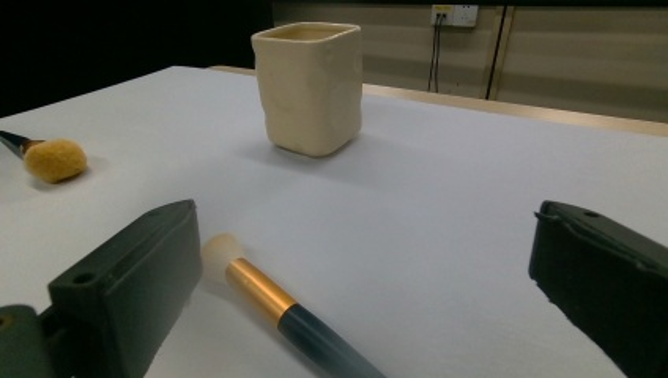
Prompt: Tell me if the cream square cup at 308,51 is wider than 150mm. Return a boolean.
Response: False

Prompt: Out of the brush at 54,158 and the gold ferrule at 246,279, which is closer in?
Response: gold ferrule

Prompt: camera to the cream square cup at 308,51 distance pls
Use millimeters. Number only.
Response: 270

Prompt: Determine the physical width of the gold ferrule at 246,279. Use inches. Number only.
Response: 0.5

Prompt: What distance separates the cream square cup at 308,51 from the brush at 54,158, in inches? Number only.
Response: 9.9

